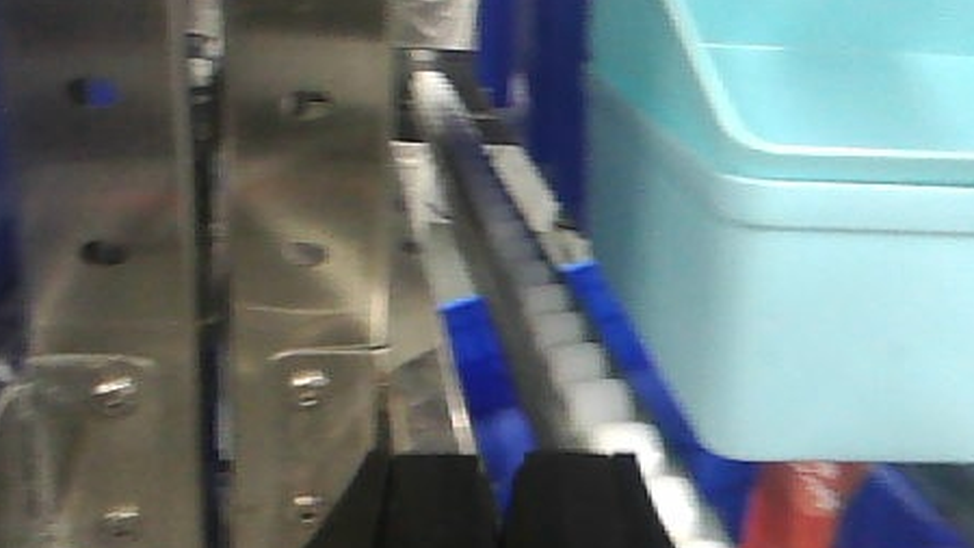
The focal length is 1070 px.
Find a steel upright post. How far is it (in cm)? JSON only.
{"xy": [185, 178], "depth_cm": 30.1}
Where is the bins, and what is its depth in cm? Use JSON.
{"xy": [897, 289], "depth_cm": 35.1}
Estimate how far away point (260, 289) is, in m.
0.330
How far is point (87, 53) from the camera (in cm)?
28.4
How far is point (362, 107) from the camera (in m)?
0.309
